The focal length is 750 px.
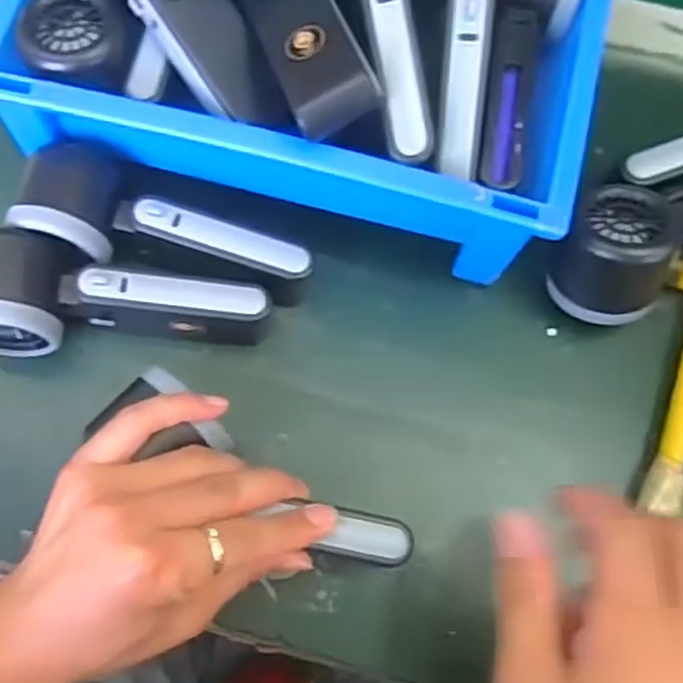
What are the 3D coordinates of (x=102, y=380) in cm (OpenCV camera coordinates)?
(-13.6, 2.2, 41.5)

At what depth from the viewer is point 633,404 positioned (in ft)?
1.397

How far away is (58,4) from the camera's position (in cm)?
38.3

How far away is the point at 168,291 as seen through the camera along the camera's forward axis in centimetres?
38.6

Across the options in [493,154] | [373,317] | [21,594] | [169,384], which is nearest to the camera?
[21,594]

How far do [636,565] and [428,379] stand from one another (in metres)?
0.165

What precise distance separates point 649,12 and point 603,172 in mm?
130

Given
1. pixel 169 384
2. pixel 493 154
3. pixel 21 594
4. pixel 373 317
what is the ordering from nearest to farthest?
pixel 21 594 → pixel 169 384 → pixel 493 154 → pixel 373 317

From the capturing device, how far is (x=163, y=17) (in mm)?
379

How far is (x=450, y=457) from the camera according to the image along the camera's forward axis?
1.348 ft

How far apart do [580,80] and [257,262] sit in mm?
186

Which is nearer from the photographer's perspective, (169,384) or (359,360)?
(169,384)

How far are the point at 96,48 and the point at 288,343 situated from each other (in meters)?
0.187

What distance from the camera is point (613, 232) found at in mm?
398

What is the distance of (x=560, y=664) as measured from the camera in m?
0.275

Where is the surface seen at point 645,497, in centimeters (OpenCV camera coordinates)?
(15.3, 8.0, 39.7)

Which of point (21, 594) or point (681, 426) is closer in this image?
point (21, 594)

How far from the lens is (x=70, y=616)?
11.73 inches

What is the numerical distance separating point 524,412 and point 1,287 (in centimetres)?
28.7

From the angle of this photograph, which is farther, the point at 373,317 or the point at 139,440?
the point at 373,317

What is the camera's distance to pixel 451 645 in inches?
14.97

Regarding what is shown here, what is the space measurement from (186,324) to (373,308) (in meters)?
0.109

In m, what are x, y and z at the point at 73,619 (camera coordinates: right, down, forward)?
(-0.111, 0.115, 0.298)
